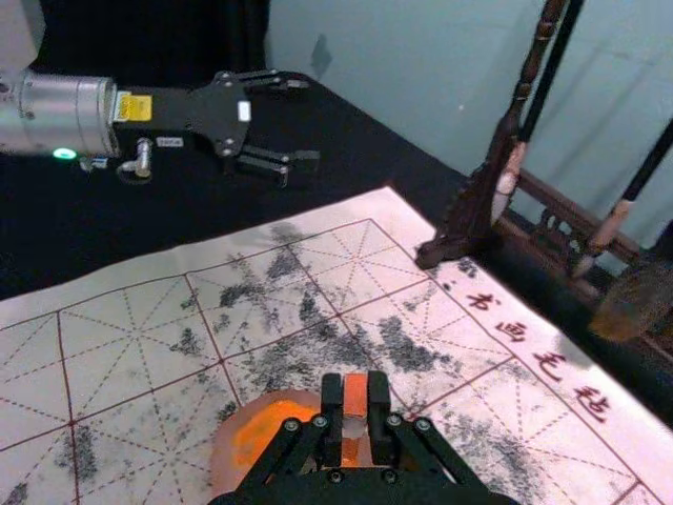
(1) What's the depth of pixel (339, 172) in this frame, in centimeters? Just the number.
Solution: 51.0
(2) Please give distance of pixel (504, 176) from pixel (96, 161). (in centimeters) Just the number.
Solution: 32.4
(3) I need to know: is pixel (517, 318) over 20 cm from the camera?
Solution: Yep.
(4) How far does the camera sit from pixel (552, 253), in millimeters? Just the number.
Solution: 312
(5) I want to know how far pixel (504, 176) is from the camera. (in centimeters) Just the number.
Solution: 31.5
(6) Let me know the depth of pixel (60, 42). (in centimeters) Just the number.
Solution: 71.7
